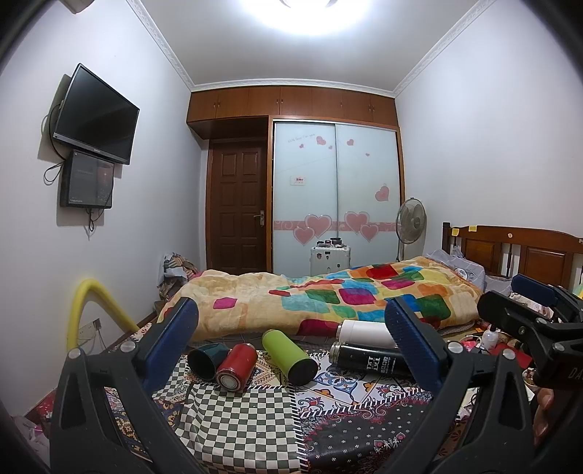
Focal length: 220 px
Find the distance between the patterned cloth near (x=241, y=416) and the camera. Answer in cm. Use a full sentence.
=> The range from the camera to the patterned cloth near (x=241, y=416) is 27.5 centimetres.
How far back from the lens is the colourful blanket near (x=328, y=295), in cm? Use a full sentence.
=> From the lens, the colourful blanket near (x=328, y=295) is about 95.0 centimetres away.
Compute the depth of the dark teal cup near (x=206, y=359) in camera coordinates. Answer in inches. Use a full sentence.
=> The camera sees the dark teal cup near (x=206, y=359) at a depth of 15.5 inches.
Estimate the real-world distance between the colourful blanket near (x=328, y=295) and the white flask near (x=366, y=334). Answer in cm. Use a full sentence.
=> Going straight from the colourful blanket near (x=328, y=295) to the white flask near (x=366, y=334) covers 49.9 centimetres.
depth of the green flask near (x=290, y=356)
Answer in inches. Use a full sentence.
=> The estimated depth of the green flask near (x=290, y=356) from the camera is 15.6 inches.
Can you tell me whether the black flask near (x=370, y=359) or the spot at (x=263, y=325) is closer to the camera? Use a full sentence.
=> The black flask near (x=370, y=359) and the spot at (x=263, y=325) differ in depth, and the closer of them is the black flask near (x=370, y=359).
